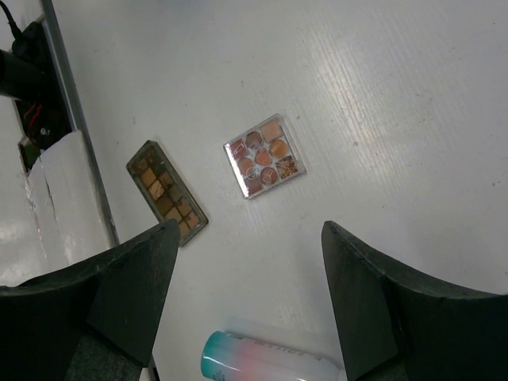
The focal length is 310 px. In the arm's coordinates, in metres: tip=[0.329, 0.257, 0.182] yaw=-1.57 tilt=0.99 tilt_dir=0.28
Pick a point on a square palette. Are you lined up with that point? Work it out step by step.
Square palette: at (263, 156)
Where the gripper would land if it went straight down: (322, 219)
Error right in the image ≈ -0.059 m
Error up in the image ≈ 0.063 m
Image right, in the arm's axes = (cos(yaw), sin(yaw)) = (cos(-1.57), sin(-1.57)) = (0.001, -1.000)
Image up, in the arm's axes = (-sin(yaw), cos(yaw)) = (1.000, 0.001)
Move = error right × image right + error up × image up = -0.059 × (0.001, -1.000) + 0.063 × (1.000, 0.001) = (0.063, 0.059) m
Target = tip + move = (0.329, 0.257) + (0.063, 0.059) = (0.392, 0.316) m
Length of the move = √(0.063² + 0.059²) = 0.086 m
Lined up (within 0.02 m)? 0.086 ≥ 0.02, so no
